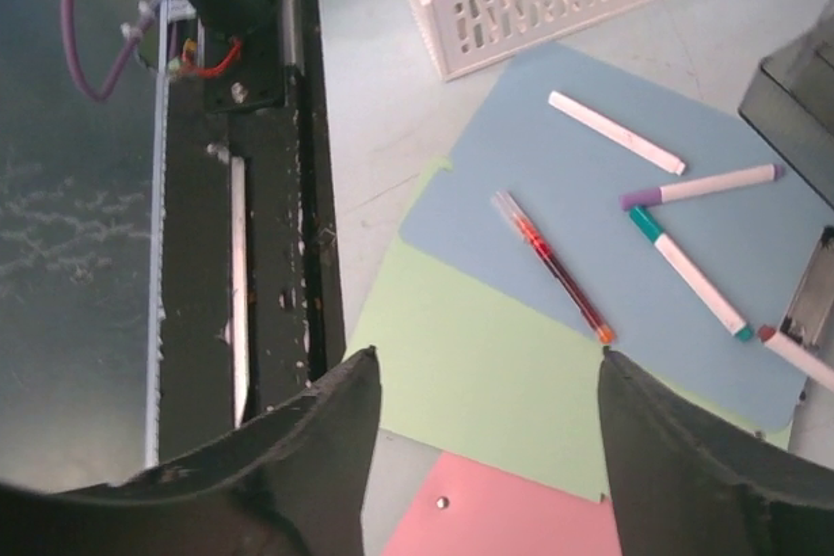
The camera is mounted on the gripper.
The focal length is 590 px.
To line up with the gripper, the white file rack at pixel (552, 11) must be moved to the left in this image.
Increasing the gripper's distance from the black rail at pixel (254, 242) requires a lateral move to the right.
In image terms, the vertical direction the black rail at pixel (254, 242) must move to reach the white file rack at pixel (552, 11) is up.
